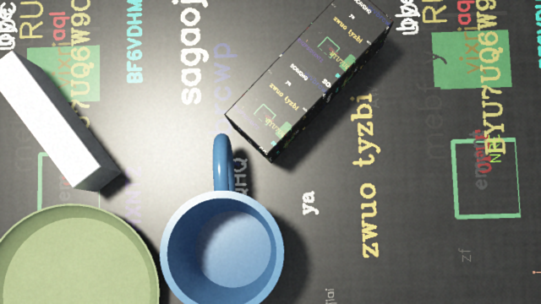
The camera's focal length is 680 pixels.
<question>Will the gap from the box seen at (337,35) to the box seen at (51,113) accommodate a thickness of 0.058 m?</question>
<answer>yep</answer>
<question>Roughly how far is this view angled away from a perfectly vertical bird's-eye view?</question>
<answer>7°</answer>
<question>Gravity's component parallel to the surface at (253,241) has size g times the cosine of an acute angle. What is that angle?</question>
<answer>90°</answer>
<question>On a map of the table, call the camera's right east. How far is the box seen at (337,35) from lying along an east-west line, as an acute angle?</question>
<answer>47°</answer>
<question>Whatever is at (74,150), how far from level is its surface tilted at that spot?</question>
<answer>0°</answer>
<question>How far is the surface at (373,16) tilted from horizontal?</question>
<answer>0°</answer>
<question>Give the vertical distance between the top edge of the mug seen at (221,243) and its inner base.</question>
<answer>0.070 m</answer>
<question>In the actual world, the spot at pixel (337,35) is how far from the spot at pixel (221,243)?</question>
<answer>0.169 m</answer>
